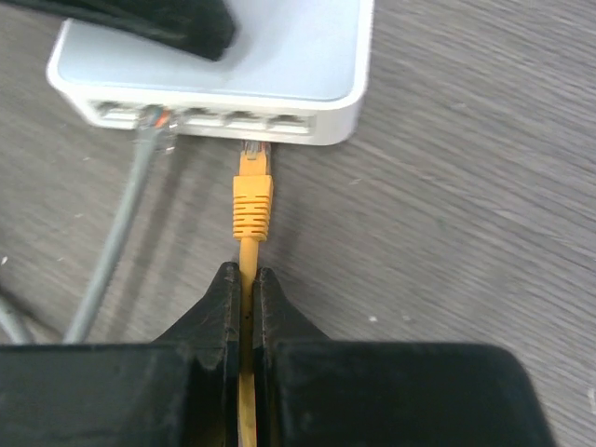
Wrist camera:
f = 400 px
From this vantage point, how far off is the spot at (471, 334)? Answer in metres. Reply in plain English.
The spot at (471, 334) lies at roughly 0.149 metres from the camera.
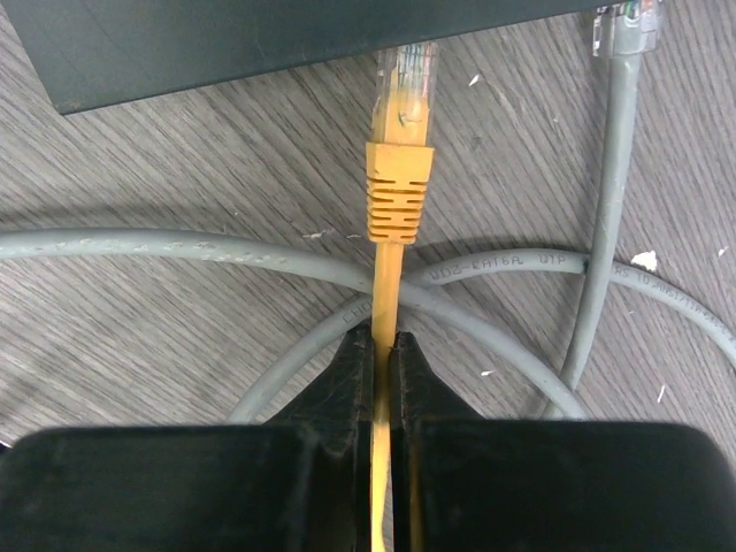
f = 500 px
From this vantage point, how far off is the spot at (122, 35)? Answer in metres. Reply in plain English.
The spot at (122, 35) lies at roughly 0.086 metres from the camera.
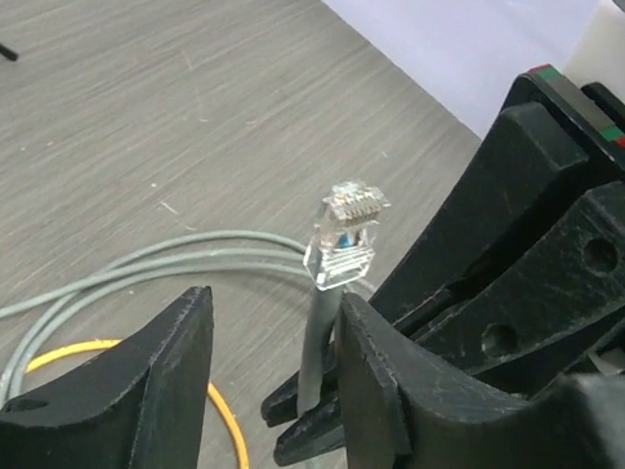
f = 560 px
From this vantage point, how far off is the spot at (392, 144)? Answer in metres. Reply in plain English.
The spot at (392, 144) lies at roughly 0.620 metres from the camera.
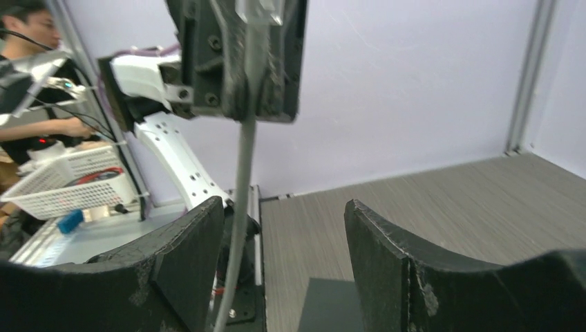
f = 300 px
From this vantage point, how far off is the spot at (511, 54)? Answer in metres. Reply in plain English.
The spot at (511, 54) lies at roughly 0.720 metres from the camera.
